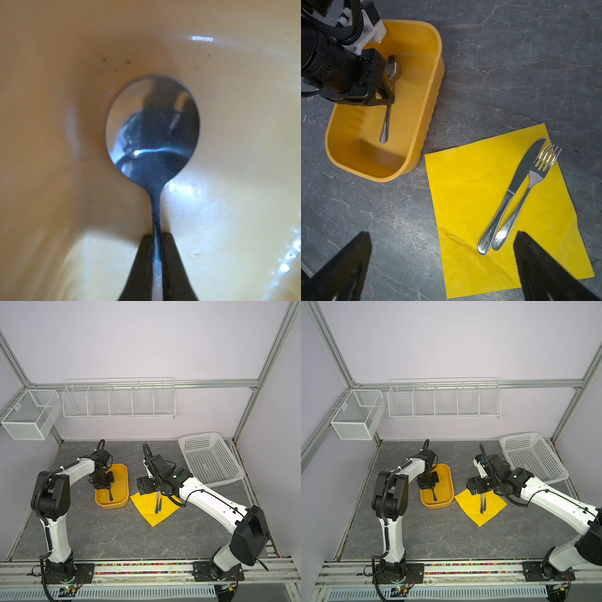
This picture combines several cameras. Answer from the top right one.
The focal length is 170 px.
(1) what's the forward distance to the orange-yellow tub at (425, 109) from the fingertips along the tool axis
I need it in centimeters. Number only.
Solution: 18.3
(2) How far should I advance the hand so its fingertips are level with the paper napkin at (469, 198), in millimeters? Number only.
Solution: 143
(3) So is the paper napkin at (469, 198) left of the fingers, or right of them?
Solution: right
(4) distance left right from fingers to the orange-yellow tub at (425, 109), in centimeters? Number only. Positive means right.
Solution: -2.1
